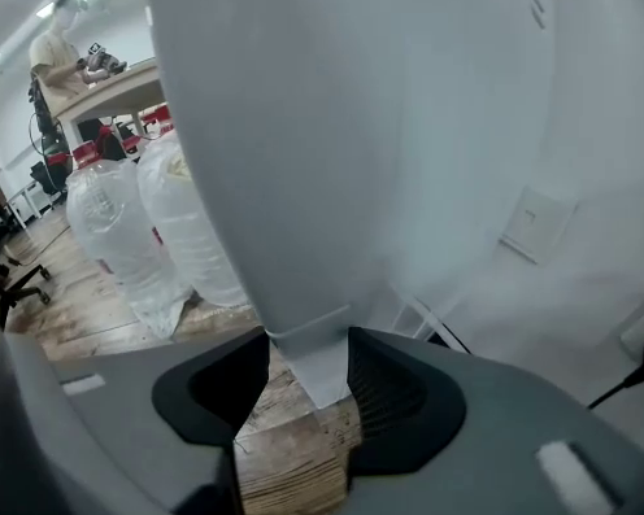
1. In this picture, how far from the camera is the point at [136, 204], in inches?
I'd say 13.4in.
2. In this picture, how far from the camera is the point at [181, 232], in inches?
I'd say 14.0in.
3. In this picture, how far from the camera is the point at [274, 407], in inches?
I'd say 13.7in.
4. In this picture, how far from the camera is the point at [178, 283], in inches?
I'd say 20.0in.
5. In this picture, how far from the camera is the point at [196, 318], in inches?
I'd say 19.6in.
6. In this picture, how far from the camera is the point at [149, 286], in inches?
I'd say 17.6in.
